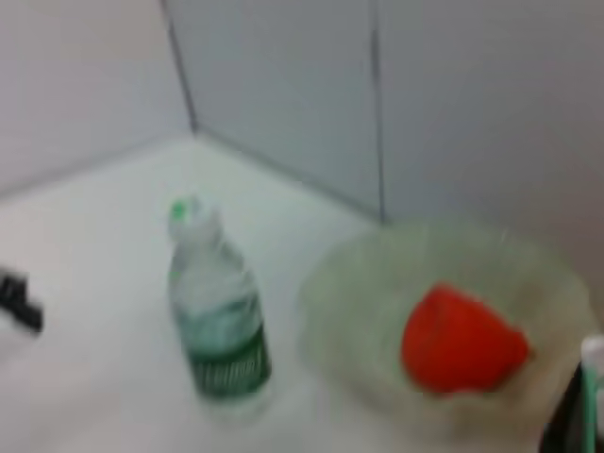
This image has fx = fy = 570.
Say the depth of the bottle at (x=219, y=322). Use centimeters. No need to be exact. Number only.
39
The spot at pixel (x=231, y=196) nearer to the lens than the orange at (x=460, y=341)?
No.
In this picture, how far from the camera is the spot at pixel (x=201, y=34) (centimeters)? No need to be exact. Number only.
74
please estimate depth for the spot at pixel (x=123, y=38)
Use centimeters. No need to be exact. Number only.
79
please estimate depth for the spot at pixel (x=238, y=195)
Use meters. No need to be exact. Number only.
0.76
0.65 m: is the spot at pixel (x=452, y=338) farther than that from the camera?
No.
